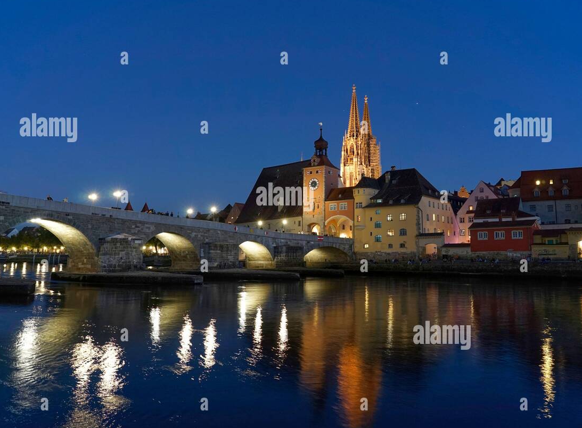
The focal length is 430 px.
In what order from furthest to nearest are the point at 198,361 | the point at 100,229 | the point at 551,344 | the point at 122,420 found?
1. the point at 100,229
2. the point at 551,344
3. the point at 198,361
4. the point at 122,420

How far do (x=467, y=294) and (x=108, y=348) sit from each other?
87.7ft

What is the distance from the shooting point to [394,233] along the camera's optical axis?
237 ft

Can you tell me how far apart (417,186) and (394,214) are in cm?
609

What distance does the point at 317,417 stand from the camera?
283 inches

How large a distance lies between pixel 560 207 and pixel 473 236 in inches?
699

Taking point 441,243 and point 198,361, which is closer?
point 198,361

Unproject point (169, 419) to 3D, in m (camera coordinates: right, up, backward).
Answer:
(-2.00, -3.38, -7.01)

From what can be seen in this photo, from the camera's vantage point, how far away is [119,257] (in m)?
37.3

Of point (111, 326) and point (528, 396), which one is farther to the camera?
point (111, 326)

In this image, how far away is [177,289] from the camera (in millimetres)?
33241

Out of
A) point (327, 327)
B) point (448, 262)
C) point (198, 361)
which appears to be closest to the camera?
point (198, 361)

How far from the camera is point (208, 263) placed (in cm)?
4734

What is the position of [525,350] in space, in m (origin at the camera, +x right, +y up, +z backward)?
(6.91, -4.02, -12.77)

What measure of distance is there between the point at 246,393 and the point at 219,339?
563cm

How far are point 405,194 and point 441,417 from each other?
6825 cm

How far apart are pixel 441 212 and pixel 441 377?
71631mm

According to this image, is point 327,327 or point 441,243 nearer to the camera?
point 327,327

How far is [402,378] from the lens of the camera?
31.4 ft

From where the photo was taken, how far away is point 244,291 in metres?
32.4

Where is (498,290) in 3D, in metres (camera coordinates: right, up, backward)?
(16.78, -6.19, -35.04)

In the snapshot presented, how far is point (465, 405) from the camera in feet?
26.1

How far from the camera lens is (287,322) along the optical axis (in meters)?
17.6
